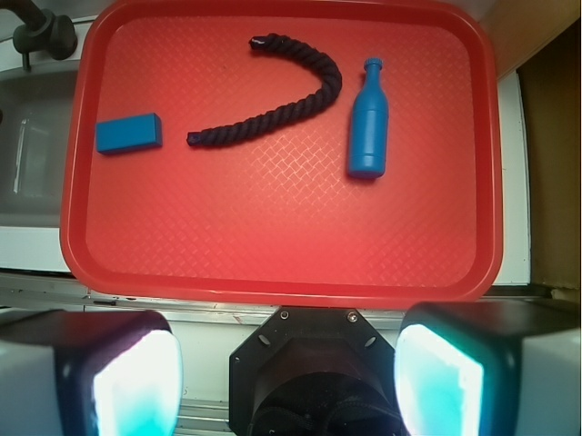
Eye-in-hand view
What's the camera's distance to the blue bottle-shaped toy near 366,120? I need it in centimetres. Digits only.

26.5

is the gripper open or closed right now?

open

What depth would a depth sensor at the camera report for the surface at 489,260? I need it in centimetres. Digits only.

26.6

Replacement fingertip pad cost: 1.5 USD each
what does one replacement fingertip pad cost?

1.5 USD

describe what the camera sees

A red tray next to a sink holds a blue block, a dark twisted rope and a blue bottle-shaped object, with the gripper's fingers at the bottom edge.

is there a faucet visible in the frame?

Yes, part of a faucet shows in the top left corner.

